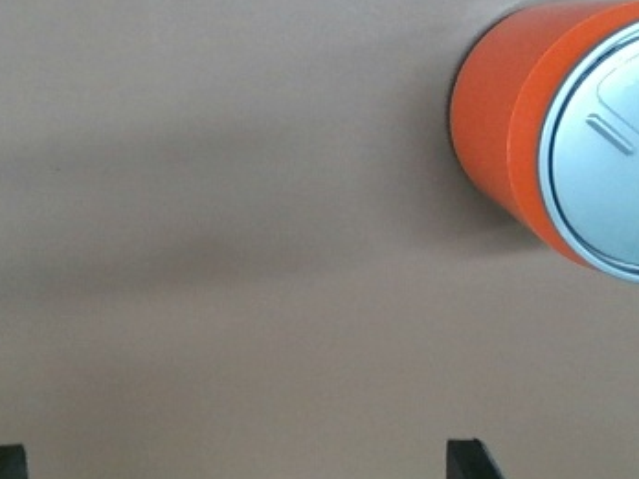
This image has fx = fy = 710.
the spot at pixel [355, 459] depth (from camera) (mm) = 713
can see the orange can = 1
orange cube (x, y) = can't see any orange cube
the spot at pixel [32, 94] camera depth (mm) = 592
